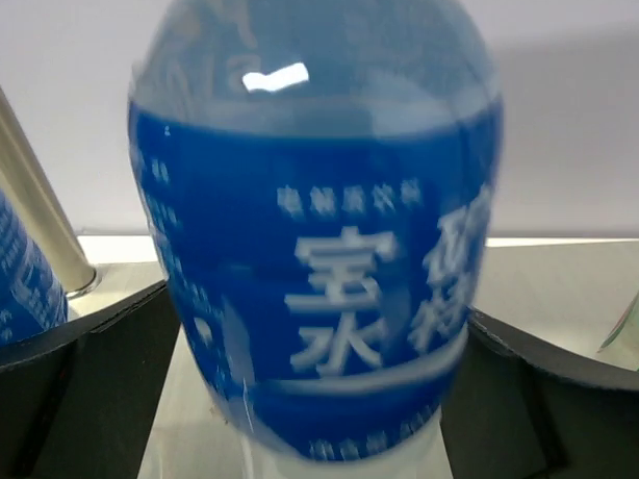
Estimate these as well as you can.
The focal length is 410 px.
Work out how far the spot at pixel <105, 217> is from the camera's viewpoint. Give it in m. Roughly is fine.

0.39 m

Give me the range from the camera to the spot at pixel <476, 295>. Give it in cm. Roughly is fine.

24 cm

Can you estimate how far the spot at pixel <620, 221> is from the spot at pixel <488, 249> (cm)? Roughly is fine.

18 cm

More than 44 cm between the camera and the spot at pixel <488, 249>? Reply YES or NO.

NO

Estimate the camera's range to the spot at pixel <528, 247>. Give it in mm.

271 mm

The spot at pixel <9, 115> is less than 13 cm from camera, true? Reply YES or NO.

NO

